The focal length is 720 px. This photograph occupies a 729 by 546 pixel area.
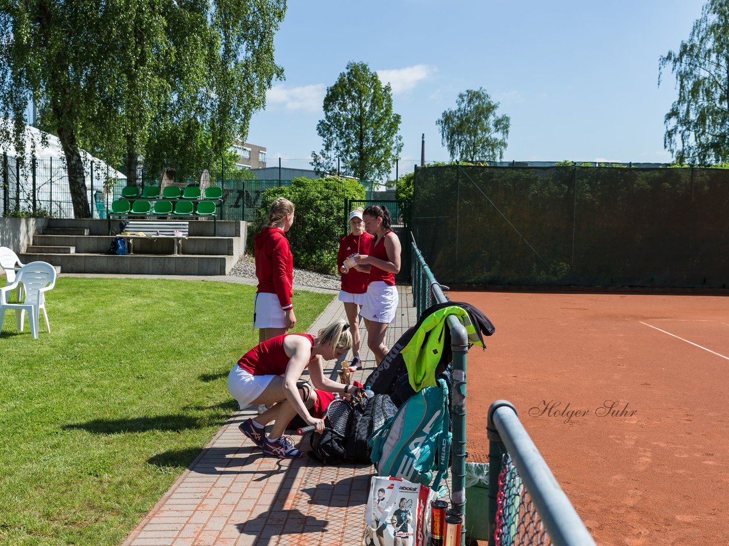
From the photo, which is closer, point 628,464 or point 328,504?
point 328,504

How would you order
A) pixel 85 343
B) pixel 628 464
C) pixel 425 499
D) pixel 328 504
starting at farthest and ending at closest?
pixel 85 343
pixel 628 464
pixel 328 504
pixel 425 499

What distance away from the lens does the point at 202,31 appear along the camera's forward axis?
64.9 feet

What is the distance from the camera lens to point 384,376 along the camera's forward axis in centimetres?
480

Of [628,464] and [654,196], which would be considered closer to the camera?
[628,464]

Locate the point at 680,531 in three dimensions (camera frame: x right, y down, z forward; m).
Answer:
(1.84, 1.51, 4.14)

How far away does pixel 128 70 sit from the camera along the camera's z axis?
17.2m

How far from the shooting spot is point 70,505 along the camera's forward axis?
4183 mm

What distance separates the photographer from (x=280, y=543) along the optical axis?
12.5 feet

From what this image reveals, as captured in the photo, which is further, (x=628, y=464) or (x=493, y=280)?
(x=493, y=280)

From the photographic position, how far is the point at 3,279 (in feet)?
53.4

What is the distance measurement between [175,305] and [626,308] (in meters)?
9.28

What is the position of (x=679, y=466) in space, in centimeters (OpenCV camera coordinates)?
(234, 144, 529)

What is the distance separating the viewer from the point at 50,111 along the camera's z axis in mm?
19510

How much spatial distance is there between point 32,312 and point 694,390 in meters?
8.13

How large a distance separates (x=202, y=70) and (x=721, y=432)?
17.0 meters

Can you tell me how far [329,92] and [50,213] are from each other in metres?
30.9

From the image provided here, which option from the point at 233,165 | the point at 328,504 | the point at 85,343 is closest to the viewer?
the point at 328,504

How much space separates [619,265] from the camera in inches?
767

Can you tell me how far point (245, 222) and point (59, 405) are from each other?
15503mm

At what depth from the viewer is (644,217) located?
64.1ft

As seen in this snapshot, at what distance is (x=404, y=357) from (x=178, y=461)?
6.63 ft

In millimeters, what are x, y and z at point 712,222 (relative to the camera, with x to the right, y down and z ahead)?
(9565, -1383, 19586)
